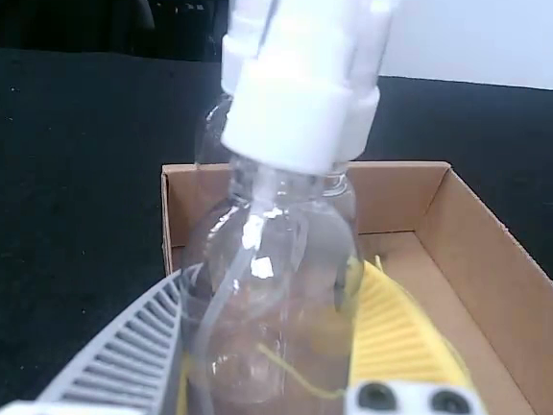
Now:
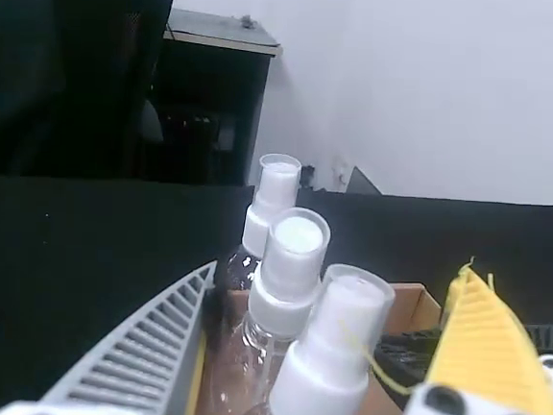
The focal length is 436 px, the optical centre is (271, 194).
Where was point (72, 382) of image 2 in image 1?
on the gripper
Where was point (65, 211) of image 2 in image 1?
[45, 99]
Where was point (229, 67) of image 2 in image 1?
out of view
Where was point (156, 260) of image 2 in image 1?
[148, 153]
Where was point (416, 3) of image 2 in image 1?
out of view
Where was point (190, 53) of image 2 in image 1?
out of view
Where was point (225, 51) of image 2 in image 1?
out of view
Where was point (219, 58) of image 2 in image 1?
out of view
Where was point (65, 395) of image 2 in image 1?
on the gripper
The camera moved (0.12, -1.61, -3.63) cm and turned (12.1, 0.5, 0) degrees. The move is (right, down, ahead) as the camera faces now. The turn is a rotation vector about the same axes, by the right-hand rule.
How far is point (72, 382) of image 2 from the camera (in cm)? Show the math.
In image 1: it moves with the camera, so can't triangulate
Depth ≈ 8.4 cm
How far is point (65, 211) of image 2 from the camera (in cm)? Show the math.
In image 1: (45, 99)
Lens distortion: small
Corrected for the turn = (45, 99) rotated by (-12.1, -0.5, 0) degrees = (45, 192)
Disparity in x = 45 - 65 = -20 px
Pixels from centre = 45 - 271 = -226 px
Depth = (focal length · move right - pixels from centre · move ahead) / disparity = (436 · 0.12 - (-226) · (-3.63)) / (-20) = (52.32 - 820.38) / (-20) = -768.06 / (-20) = 38.4 cm
